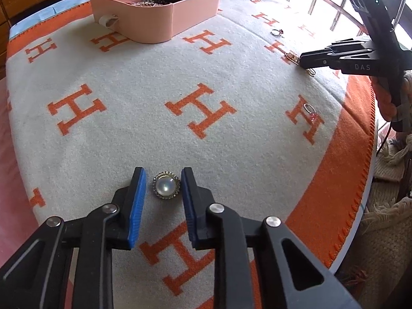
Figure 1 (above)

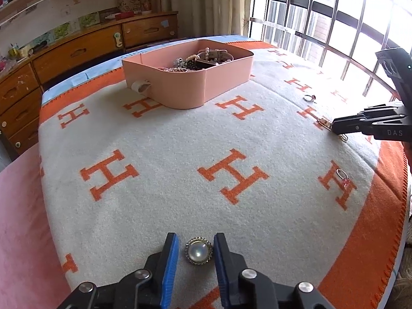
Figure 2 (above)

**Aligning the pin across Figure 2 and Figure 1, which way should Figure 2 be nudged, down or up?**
up

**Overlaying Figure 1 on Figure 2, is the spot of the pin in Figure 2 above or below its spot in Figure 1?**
below

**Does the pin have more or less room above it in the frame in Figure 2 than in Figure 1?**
more

